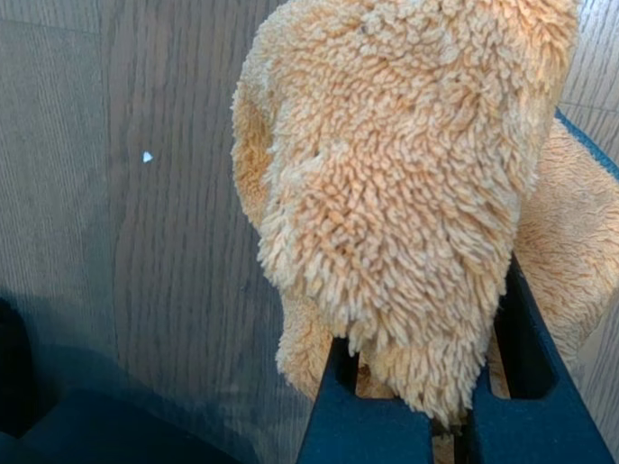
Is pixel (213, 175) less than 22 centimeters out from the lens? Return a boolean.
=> false
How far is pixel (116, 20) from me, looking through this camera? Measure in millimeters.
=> Roughly 405 millimeters from the viewpoint.
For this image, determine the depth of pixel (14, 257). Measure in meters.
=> Its depth is about 0.498 meters.
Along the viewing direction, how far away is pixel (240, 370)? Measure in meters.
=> Its depth is about 0.512 meters.
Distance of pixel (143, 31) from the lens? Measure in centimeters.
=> I'd say 40.5 centimeters.
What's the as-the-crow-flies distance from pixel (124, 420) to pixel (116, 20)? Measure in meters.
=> I get 0.326 meters.
